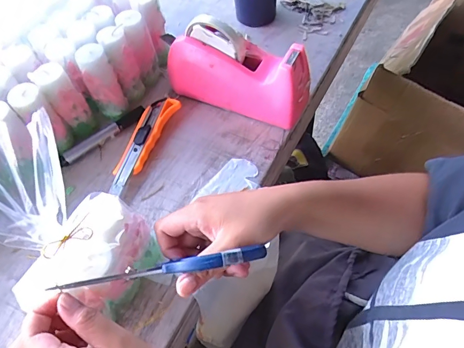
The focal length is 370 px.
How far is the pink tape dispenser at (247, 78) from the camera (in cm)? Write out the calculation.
Endpoints: (170, 47), (309, 93)
Physical size: about 19.6 cm
Apparent size = sqrt((309 - 170)^2 + (93 - 47)^2) = 146 px
Distance from the camera = focal length * physical size / apparent size = 370 * 19.6 / 146 = 49.7 cm
